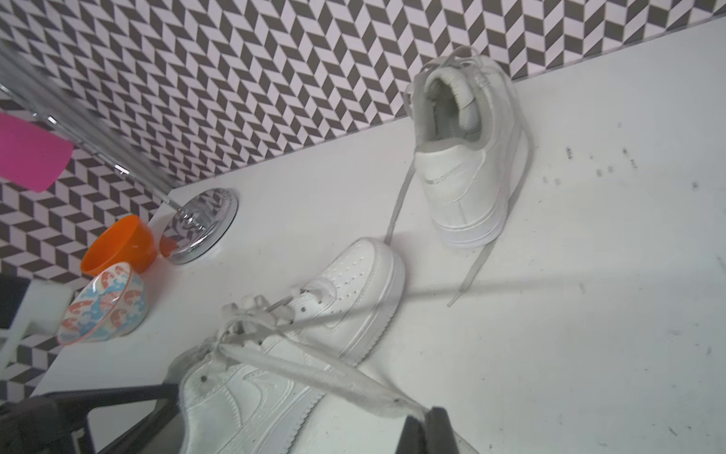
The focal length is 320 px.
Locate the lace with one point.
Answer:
(323, 376)

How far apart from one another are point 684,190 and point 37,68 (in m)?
0.939

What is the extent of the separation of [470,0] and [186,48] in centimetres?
43.0

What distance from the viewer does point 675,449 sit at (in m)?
0.162

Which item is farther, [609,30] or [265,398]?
[609,30]

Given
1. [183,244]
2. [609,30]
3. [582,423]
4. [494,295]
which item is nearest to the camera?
[582,423]

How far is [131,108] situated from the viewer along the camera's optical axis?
65.7 cm

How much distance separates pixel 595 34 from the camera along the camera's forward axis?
1.273 feet

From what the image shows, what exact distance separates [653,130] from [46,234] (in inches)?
36.78

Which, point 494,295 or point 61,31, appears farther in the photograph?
point 61,31

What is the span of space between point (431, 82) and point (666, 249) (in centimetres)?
23.8

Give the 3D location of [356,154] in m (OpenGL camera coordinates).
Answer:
(-0.005, 0.104, -0.501)

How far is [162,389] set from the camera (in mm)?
257

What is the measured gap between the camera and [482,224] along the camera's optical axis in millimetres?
285

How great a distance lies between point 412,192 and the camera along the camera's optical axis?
1.307ft

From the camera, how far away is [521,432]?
20.4 cm

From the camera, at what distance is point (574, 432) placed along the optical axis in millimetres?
189

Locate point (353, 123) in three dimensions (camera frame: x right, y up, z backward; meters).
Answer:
(-0.011, 0.167, -0.565)
